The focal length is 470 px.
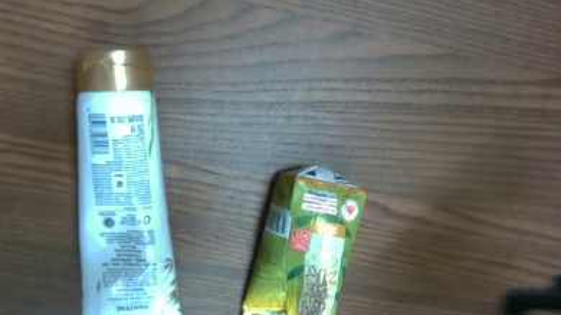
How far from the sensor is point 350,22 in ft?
1.196

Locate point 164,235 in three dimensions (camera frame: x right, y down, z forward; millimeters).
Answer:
(-78, 52, 306)

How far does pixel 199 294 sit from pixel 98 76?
0.560 feet

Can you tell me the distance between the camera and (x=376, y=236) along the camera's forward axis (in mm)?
374

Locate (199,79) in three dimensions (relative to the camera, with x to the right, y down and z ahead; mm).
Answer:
(-59, -56, 337)

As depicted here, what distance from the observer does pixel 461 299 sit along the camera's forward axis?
39.5 cm

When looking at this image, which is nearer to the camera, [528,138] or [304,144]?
[304,144]

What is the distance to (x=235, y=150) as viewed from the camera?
34.4 centimetres

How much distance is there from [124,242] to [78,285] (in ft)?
0.192

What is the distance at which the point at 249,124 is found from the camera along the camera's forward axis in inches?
13.65

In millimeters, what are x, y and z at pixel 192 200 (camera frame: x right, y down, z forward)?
(-65, 32, 338)

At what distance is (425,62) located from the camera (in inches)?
14.98

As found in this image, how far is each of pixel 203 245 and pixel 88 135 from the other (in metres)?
0.116

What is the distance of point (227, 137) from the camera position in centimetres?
34.3

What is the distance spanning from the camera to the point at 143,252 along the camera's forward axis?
0.302 meters

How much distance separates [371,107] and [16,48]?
0.259 m

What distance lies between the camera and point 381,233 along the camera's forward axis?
1.232 ft

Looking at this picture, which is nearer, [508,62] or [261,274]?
[261,274]

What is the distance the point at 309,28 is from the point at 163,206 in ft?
0.557

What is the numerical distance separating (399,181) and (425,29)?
11.9cm

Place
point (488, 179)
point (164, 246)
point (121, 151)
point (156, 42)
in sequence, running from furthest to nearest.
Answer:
point (488, 179)
point (156, 42)
point (164, 246)
point (121, 151)

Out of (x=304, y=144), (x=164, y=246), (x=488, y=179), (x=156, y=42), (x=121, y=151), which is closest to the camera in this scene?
(x=121, y=151)

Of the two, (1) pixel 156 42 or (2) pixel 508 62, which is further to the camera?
(2) pixel 508 62
